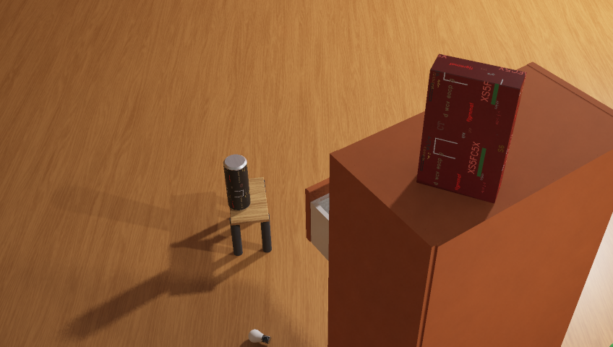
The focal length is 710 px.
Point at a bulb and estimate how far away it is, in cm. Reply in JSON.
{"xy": [259, 337], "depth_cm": 151.2}
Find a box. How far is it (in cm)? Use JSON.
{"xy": [468, 126], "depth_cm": 82.7}
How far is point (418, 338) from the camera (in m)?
0.955
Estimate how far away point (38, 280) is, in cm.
166.5
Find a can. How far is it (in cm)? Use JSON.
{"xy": [237, 182], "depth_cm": 159.8}
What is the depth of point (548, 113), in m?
1.020
